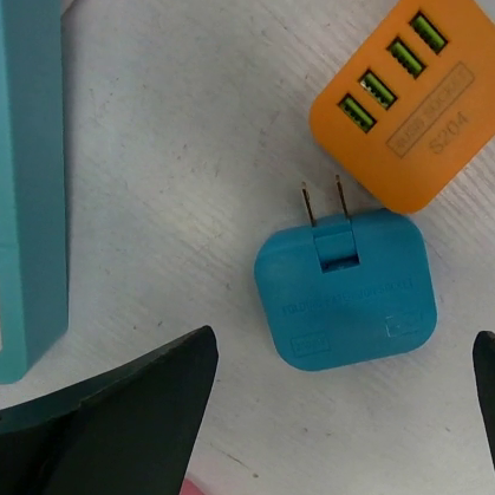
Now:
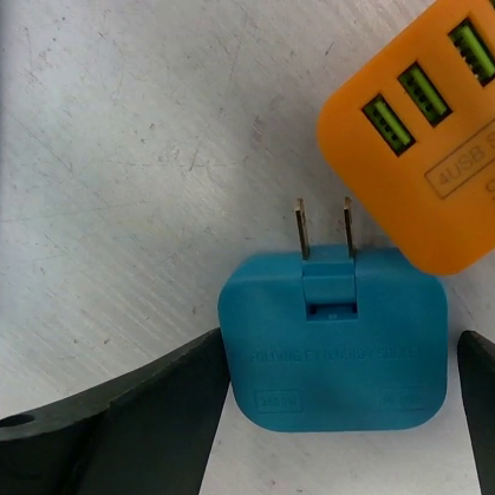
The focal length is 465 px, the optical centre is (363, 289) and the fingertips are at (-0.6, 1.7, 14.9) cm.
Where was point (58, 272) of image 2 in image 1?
[119, 271]
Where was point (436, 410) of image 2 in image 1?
[431, 331]
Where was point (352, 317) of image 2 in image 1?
[356, 264]
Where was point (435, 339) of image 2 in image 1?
[420, 272]
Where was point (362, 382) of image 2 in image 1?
[370, 315]
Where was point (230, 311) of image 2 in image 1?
[264, 277]
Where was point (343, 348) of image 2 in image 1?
[353, 291]
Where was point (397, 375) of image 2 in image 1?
[396, 305]
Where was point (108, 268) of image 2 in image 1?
[157, 262]
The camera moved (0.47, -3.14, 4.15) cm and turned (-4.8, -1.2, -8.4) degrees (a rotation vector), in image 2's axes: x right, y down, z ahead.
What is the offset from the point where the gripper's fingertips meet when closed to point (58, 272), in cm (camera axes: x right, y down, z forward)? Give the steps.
In image 1: (119, 271)
Lens distortion: small
With the camera's turn undone = (119, 271) rotated by (4.8, 1.2, 8.4) degrees = (137, 197)
Disparity in x = 137 - 58 = 79 px
Pixels from centre = 137 - 363 = -226 px
Depth = (focal length · move right - pixels from centre · move ahead) / disparity = (465 · 0.47 - (-226) · 4.15) / 79 = (218.55 - (-937.9)) / 79 = 1156.45 / 79 = 14.6 cm
Right of the camera ≈ -9.7 cm
Down from the camera ≈ -0.5 cm
Offset = (right, down, depth) - fingertips = (-9.7, -0.5, 14.6) - (-0.6, 1.7, 14.9) = (-9.1, -2.2, -0.3) cm
Would closing now pinch that exact spot? no
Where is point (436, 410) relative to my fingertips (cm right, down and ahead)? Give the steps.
In image 1: (431, 331)
Lens distortion: small
With the camera's turn undone = (431, 331) rotated by (4.8, 1.2, 8.4) degrees = (437, 302)
Disparity in y = 302 - 410 = -108 px
Pixels from centre = 302 - 289 = 13 px
Depth = (focal length · move down - pixels from centre · move ahead) / disparity = (465 · (-3.14) - 13 · 4.15) / (-108) = (-1460.1 - 53.95) / (-108) = -1514.05 / (-108) = 14.0 cm
Right of the camera = (x - centre x) · depth / focal length = (436 - 363) · 14.0 / 465 = 2.2 cm
Down from the camera = (y - centre y) · depth / focal length = (410 - 289) · 14.0 / 465 = 3.6 cm
Offset = (right, down, depth) - fingertips = (2.2, 3.6, 14.0) - (-0.6, 1.7, 14.9) = (2.8, 1.9, -0.9) cm
Would closing now pinch that exact spot? maybe
